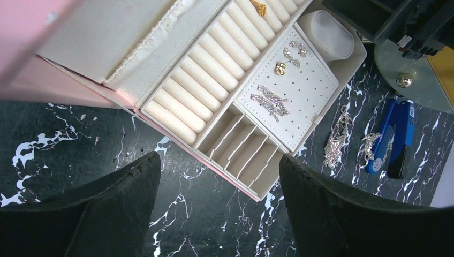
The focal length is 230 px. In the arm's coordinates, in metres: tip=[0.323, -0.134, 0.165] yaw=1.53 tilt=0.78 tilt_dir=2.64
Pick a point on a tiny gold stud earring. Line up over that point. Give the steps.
Tiny gold stud earring: at (281, 66)
Where the gripper would land: (186, 134)
Error right in the image ≈ 0.105 m
Error up in the image ≈ 0.066 m
Image right, in the arm's axes = (cos(yaw), sin(yaw)) = (cos(1.53), sin(1.53)) = (0.041, 0.999)
Image up, in the arm's axes = (-sin(yaw), cos(yaw)) = (-0.999, 0.041)
Move = error right * image right + error up * image up = 0.105 * (0.041, 0.999) + 0.066 * (-0.999, 0.041) = (-0.062, 0.108) m
New position = tip + move = (0.323, -0.134) + (-0.062, 0.108) = (0.261, -0.026) m
Distance to move = sqrt((-0.062)^2 + 0.108^2) = 0.125 m
Lined up before moving (within 0.02 m)? 0.125 >= 0.02, so no
